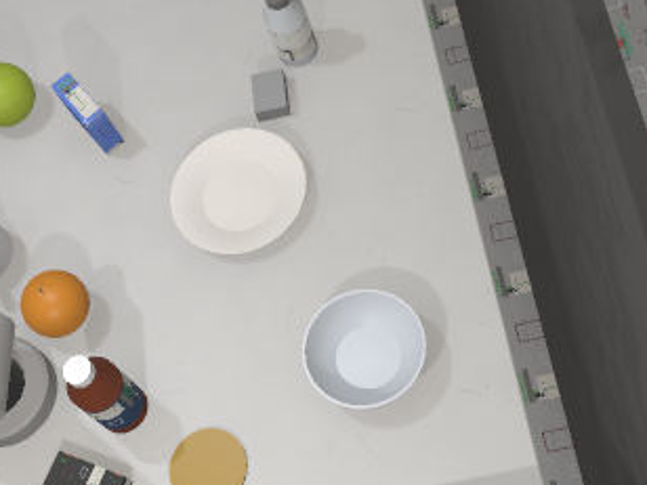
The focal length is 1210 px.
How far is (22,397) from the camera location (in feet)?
4.415

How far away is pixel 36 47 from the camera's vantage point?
5.221ft

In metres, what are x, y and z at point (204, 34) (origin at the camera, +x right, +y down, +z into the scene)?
(-0.152, -0.267, 1.544)

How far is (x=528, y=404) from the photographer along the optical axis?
2.126 meters

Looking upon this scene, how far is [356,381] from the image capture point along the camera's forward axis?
51.52 inches

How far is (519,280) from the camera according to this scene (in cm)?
222.3

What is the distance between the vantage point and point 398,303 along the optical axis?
1.305m

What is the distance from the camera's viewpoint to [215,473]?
51.09 inches

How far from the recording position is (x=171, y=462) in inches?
51.67

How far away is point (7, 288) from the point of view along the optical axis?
57.01 inches

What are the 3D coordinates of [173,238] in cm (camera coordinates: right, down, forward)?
(-17.8, -0.5, 143.1)

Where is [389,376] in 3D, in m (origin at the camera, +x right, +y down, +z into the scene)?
(0.071, 0.144, 1.303)
